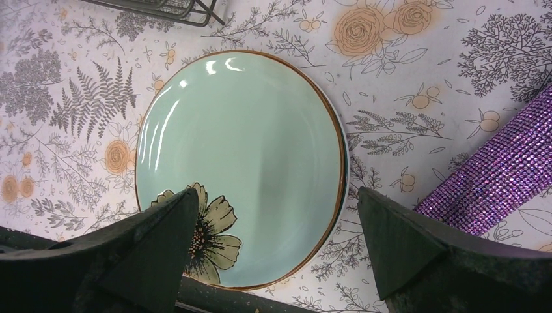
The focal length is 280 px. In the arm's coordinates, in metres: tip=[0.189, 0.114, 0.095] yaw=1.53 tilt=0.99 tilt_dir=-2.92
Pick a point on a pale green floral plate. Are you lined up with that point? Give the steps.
Pale green floral plate: pixel (242, 130)
Going straight down, the gripper lands at: (314, 189)
Offset right in the image ≈ -0.066 m
Offset up in the image ≈ 0.051 m
Image right, in the arm's axes = (cos(yaw), sin(yaw)) = (cos(1.53), sin(1.53)) = (0.041, 0.999)
Image up, in the arm's axes = (-sin(yaw), cos(yaw)) = (-0.999, 0.041)
Move = offset right · image right + offset up · image up = -0.066 · (0.041, 0.999) + 0.051 · (-0.999, 0.041) = (-0.054, -0.064) m
Target = tip + move = (0.189, 0.114) + (-0.054, -0.064) = (0.135, 0.050) m
Length of the move = √((-0.054)² + (-0.064)²) = 0.084 m
Lined up (within 0.02 m)? 0.084 ≥ 0.02, so no
